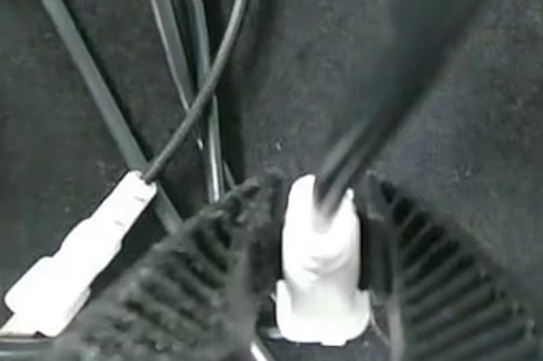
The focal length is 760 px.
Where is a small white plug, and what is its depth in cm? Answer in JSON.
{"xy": [322, 277], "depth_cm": 12.7}
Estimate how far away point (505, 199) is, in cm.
17.7
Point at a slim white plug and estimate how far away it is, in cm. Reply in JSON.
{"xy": [69, 272], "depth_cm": 17.1}
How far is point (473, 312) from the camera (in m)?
0.100
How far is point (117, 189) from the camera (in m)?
0.187
